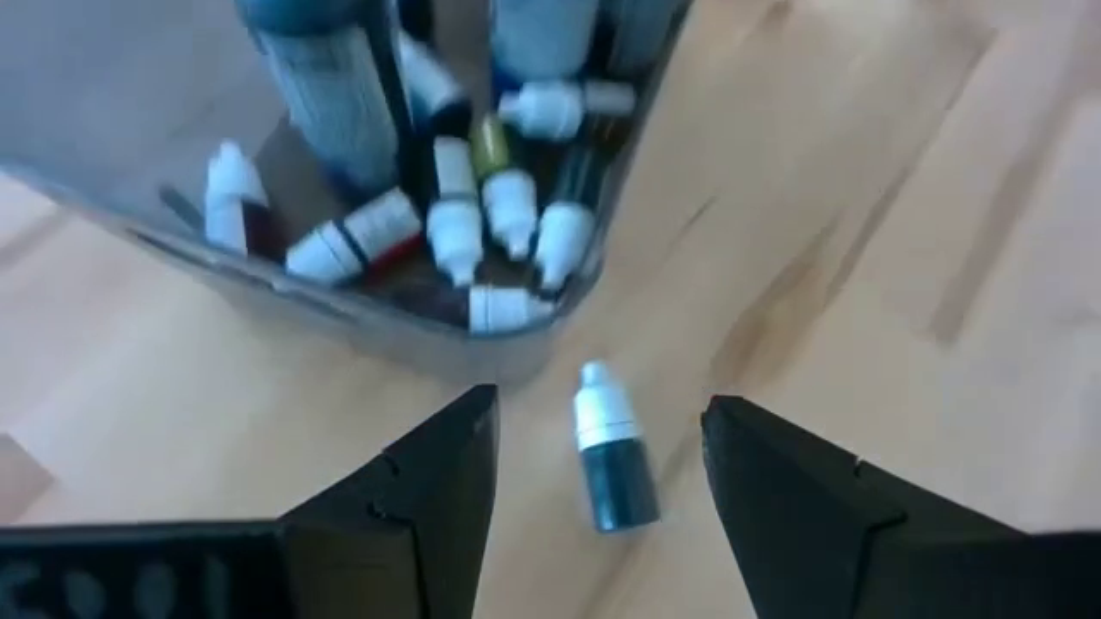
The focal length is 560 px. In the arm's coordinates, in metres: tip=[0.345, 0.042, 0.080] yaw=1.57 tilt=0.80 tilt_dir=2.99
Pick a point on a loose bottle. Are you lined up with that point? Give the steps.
Loose bottle: pixel (611, 451)
Spot straight below the gripper: (555, 473)
Error right in the picture ≈ 0.014 m
Error up in the picture ≈ 0.004 m
Picture right, in the arm's axes = (cos(yaw), sin(yaw)) = (cos(1.57), sin(1.57)) = (0.001, 1.000)
Picture up, in the arm's axes = (-sin(yaw), cos(yaw)) = (-1.000, 0.001)
Move = error right × picture right + error up × picture up = 0.014 × (0.001, 1.000) + 0.004 × (-1.000, 0.001) = (-0.004, 0.014) m
Goal = tip + move = (0.345, 0.042) + (-0.004, 0.014) = (0.341, 0.056) m
Length of the move = √((-0.004)² + 0.014²) = 0.015 m
Lined up (within 0.02 m)? 0.015 < 0.02, so yes
